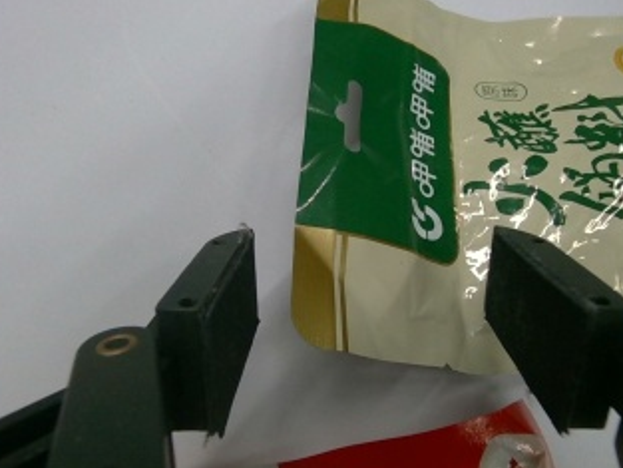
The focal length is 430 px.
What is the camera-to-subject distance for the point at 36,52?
0.171 metres

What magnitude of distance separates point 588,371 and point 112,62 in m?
0.178

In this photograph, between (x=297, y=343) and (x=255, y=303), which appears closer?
(x=255, y=303)

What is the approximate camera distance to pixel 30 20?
17.8cm

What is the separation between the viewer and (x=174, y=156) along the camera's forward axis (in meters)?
0.147

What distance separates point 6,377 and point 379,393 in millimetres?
102

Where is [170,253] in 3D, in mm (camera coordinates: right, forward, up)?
(-43, 133, -6)

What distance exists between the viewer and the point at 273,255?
130 mm

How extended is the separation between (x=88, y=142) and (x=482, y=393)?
148mm

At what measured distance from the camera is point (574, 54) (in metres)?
0.146

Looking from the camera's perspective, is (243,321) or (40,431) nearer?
(40,431)

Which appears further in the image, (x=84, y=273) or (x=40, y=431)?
(x=84, y=273)

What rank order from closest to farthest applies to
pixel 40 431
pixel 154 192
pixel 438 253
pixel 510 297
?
pixel 40 431 → pixel 510 297 → pixel 438 253 → pixel 154 192

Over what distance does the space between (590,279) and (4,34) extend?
8.54 inches

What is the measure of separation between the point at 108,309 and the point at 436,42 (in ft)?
0.449

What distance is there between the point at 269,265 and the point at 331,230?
0.032 meters

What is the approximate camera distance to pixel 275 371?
11.7 cm

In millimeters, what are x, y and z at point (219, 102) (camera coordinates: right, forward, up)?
(-32, 154, 47)

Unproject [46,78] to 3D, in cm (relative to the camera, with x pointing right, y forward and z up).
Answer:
(-9.9, 16.5, 5.8)

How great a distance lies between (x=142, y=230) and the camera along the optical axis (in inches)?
5.39

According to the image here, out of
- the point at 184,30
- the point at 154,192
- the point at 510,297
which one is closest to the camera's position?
the point at 510,297

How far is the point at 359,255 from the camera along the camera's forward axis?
4.04 inches

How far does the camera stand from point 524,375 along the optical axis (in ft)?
0.272
